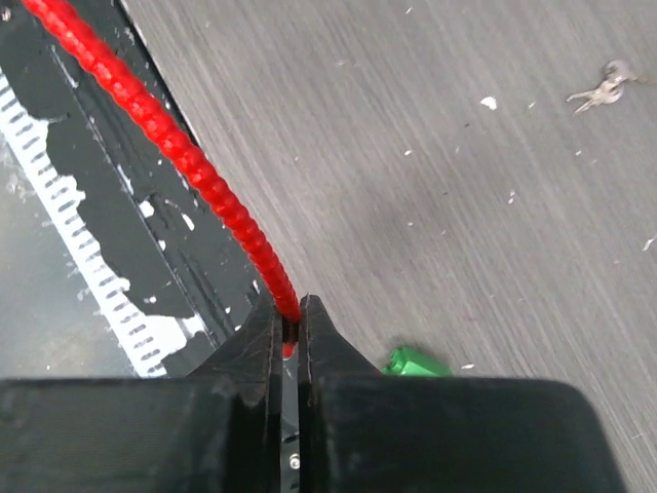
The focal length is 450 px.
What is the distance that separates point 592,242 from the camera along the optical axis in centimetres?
31.2

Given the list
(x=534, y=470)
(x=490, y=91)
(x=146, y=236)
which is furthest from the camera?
(x=146, y=236)

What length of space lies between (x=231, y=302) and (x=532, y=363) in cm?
22.2

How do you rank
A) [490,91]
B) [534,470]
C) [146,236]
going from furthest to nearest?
[146,236], [490,91], [534,470]

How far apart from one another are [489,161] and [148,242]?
9.95 inches

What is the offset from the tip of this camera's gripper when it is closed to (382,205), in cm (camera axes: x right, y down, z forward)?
(5.0, -4.6, 16.9)

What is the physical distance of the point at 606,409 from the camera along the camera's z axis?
0.324 meters

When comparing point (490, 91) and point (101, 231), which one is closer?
point (490, 91)

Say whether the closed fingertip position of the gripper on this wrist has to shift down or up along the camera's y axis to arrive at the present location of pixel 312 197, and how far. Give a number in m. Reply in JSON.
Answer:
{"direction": "up", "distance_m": 0.052}

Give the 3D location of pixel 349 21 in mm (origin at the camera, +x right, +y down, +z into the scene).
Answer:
(14, -155, 306)

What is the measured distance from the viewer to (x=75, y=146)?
32.3 cm

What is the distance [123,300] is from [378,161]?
21.9 cm

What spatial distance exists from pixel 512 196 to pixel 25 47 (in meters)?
0.372

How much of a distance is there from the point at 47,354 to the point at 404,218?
301 mm

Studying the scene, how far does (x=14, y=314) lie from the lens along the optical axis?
340 mm

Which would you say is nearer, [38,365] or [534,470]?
[534,470]

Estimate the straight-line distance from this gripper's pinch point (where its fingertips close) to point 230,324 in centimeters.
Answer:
19.8

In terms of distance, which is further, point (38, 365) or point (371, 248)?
point (38, 365)

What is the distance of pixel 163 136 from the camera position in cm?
9.7

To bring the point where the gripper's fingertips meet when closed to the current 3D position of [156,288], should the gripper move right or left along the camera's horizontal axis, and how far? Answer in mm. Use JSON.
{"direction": "left", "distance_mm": 119}

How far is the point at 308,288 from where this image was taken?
32.7 centimetres

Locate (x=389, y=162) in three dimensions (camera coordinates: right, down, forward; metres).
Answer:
(0.042, -0.059, 0.314)

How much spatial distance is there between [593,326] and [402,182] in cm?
16.7

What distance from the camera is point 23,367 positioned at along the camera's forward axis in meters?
0.344

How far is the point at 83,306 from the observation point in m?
0.336

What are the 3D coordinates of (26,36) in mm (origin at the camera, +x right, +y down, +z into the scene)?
(-226, -157, 316)

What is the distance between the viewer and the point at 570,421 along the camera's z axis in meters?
0.034
